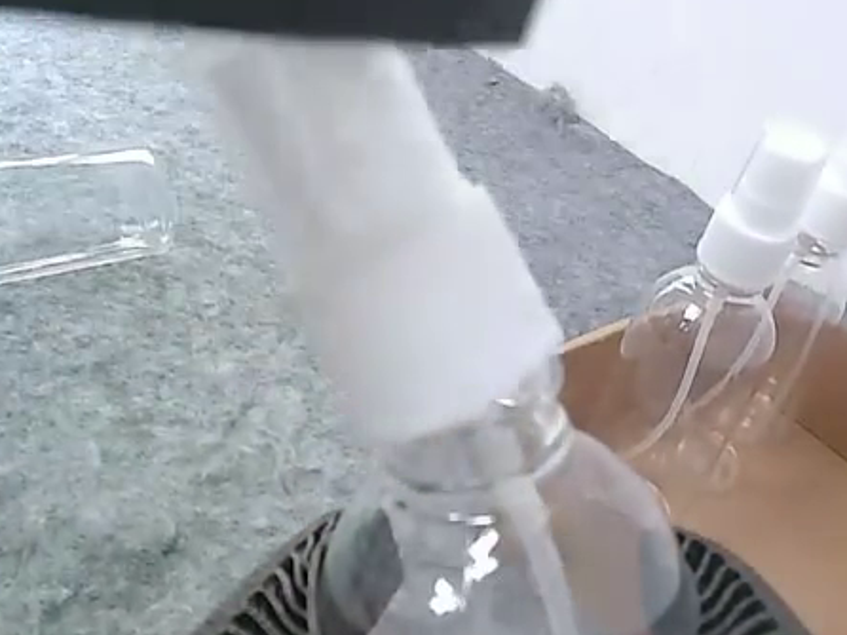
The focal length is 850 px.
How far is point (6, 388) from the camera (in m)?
0.28
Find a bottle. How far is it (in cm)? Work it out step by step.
Location: (701, 335)
Edge pixels: (655, 283), (771, 321)
Span in the image = √((771 − 655)² + (321 − 283)²) = 122 px
Real span ≈ 3.8 cm
Depth = focal length × real span ÷ span in the image = 850 × 3.8 ÷ 122 = 26.5 cm
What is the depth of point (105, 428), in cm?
27.8
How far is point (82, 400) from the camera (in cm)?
28.5
